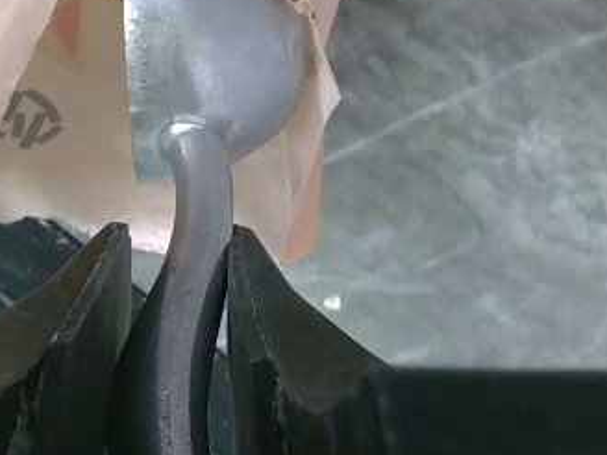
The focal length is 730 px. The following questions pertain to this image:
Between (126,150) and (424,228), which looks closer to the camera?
(126,150)

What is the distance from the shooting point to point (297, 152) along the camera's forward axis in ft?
0.611

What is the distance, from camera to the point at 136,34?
0.453 feet

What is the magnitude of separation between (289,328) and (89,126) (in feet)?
0.443

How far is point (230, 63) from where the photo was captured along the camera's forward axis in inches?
5.71

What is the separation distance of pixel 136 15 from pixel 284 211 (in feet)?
0.230

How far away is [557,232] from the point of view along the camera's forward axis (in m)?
0.381

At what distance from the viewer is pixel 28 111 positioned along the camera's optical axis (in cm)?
19.9

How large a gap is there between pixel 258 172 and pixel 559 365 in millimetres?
291

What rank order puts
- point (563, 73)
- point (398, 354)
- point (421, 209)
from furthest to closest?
point (398, 354) > point (421, 209) > point (563, 73)

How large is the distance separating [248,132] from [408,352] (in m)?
0.294

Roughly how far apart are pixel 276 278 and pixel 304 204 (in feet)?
0.284

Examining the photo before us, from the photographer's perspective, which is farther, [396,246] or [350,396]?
[396,246]

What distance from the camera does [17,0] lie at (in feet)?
0.435

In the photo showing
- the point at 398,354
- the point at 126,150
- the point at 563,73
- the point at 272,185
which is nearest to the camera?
the point at 272,185

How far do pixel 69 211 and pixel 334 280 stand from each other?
0.227 metres

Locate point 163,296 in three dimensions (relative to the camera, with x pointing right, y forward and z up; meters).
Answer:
(-0.024, 0.124, -0.012)

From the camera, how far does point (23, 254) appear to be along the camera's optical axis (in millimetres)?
422

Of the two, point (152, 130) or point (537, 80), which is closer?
point (152, 130)

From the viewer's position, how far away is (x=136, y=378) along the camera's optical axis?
115mm

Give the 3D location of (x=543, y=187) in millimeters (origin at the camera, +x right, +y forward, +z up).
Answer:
(115, 371, 20)

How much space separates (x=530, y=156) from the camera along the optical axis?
36.3 cm

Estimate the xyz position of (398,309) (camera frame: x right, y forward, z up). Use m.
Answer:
(0.050, 0.412, -0.044)
